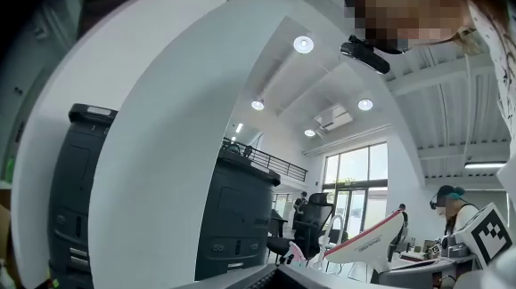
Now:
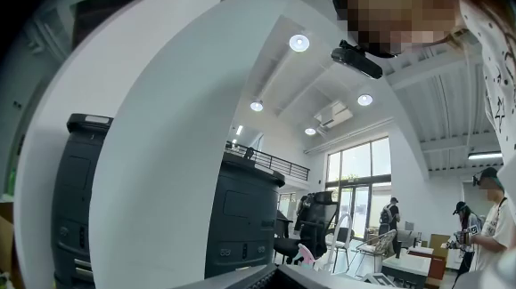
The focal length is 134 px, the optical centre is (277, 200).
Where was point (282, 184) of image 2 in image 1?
[278, 183]
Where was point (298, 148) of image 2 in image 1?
[296, 149]
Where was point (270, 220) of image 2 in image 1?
[264, 218]
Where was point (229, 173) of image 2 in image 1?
[225, 170]
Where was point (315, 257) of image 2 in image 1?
[308, 257]
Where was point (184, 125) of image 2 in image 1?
[183, 121]
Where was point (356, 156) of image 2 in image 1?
[353, 160]
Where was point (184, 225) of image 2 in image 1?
[177, 215]
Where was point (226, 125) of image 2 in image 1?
[223, 121]
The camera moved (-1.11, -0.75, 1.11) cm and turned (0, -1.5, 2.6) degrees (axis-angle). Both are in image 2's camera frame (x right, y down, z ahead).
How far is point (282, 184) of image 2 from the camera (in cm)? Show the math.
In image 1: (278, 183)
Lens distortion: small
Corrected for the turn = (278, 183) rotated by (0, 1.5, -2.6) degrees = (281, 183)
Shift in x = 281 - 282 = -1 px, too small to triangulate
Estimated depth ≈ 87.0 cm
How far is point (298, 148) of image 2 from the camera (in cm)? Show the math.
In image 1: (296, 149)
Lens distortion: small
Corrected for the turn = (296, 149) rotated by (0, 1.5, -2.6) degrees = (297, 148)
Shift in x = 297 - 298 = -1 px, too small to triangulate
Estimated depth ≈ 678.6 cm
